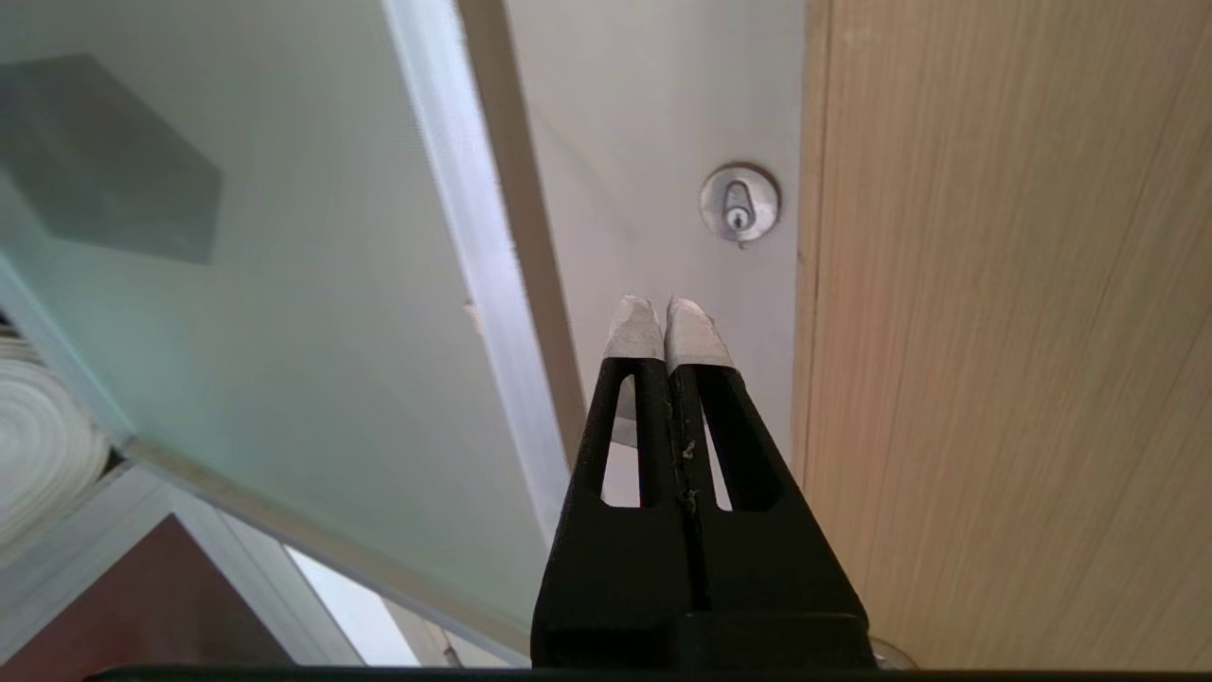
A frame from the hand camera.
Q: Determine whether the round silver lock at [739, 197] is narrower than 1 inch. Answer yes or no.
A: no
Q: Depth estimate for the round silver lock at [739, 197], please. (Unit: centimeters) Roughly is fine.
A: Approximately 35 centimeters.
